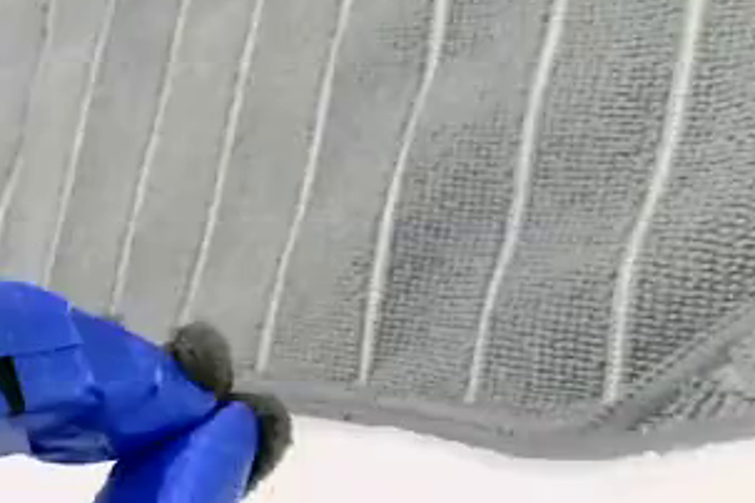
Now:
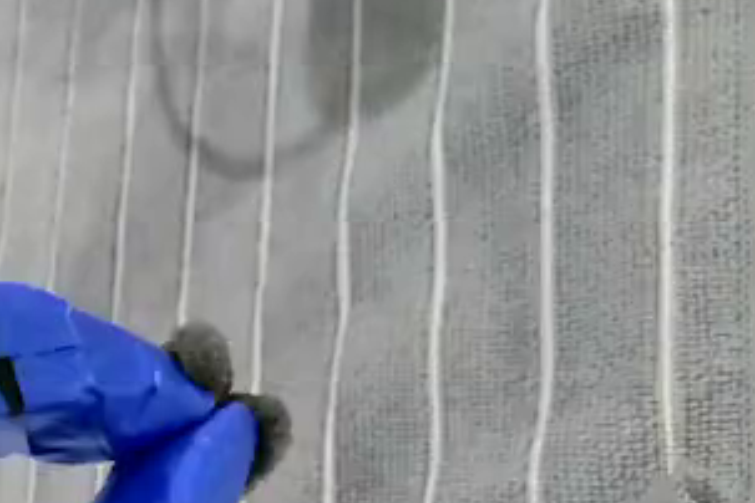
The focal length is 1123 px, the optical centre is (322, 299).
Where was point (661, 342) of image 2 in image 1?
out of view
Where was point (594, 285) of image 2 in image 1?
[749, 40]
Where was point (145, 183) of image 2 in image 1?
out of view
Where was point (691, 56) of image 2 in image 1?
out of view
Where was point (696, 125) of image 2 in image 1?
out of view
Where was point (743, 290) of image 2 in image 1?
out of view
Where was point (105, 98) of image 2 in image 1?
out of view
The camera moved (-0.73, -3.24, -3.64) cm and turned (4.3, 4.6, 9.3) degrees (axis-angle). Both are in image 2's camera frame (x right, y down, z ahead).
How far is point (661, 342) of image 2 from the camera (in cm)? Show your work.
In image 1: out of view, so can't triangulate
Depth ≈ 20.3 cm
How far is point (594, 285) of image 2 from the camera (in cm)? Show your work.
In image 1: (749, 40)
Lens distortion: small
Without the rotation = (749, 40) rotated by (-4.3, -4.6, -9.3) degrees = (605, 77)
Disparity in y = 77 - 285 = -208 px
Pixels from centre = 77 - 299 = -222 px
Depth = (focal length * move down - pixels from centre * move ahead) / disparity = (1123 * (-3.24) - (-222) * (-3.64)) / (-208) = (-3638.52 - 808.08) / (-208) = -4446.6 / (-208) = 21.4 cm
